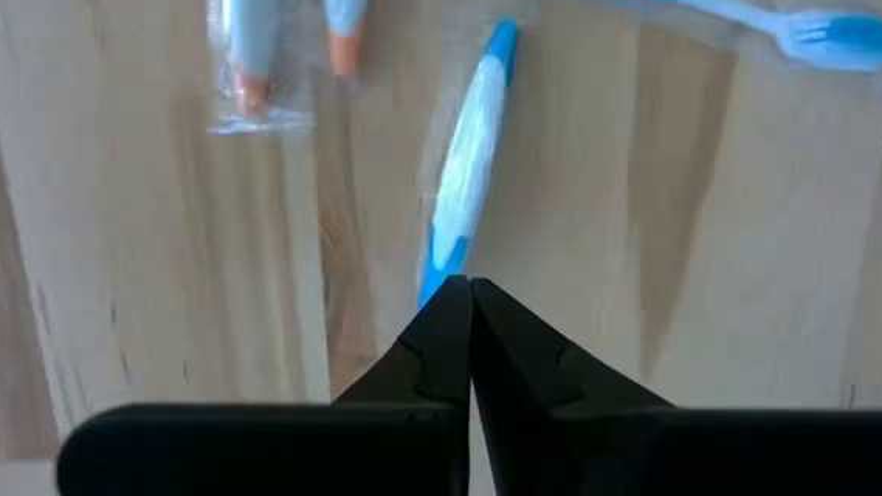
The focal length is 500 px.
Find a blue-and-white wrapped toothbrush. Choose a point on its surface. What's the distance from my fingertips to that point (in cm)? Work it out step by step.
Where the fingertips would meet: pixel (466, 308), depth ≈ 11.0 cm
Blue-and-white wrapped toothbrush: pixel (462, 171), depth ≈ 14.4 cm
Forward = object depth - fingertip depth = 14.4 - 11.0 = 3.4 cm
Right of the fingertips ≈ 0.2 cm
Down from the fingertips ≈ -3.3 cm
Distance = √(forward² + right² + down²) = √(3.4² + 0.2² + (-3.3)²) = 4.7 cm
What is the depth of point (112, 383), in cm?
15.8
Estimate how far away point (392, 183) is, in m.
0.151
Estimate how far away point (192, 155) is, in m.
0.144
